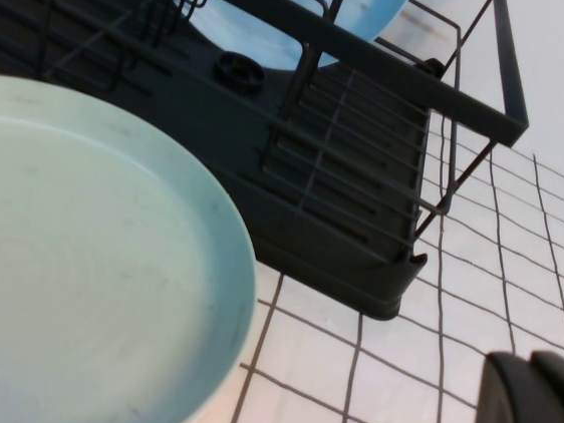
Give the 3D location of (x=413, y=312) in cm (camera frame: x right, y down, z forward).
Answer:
(7.4, 5.7, 34.2)

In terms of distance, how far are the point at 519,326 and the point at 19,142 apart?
0.300m

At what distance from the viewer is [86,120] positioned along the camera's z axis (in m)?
0.282

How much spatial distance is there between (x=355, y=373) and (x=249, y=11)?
17.2cm

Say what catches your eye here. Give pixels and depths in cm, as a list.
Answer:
- plate (83, 281): 23.8 cm
- rack (336, 180): 38.3 cm

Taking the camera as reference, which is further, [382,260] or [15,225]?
[382,260]

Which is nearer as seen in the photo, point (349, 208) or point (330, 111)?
point (349, 208)

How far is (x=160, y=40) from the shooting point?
0.411m

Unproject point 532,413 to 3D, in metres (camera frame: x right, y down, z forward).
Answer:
(0.037, 0.030, 0.090)

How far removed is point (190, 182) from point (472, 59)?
34.5 centimetres

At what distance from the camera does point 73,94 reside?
0.911 ft

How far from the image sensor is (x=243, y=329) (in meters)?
0.229

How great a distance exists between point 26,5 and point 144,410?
0.877 feet

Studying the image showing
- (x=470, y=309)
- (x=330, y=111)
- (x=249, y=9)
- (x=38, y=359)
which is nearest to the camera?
(x=38, y=359)

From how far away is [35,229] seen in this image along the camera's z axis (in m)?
0.245

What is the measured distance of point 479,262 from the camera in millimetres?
409

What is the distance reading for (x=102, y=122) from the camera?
28.3 centimetres

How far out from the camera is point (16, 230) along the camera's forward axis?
0.792ft
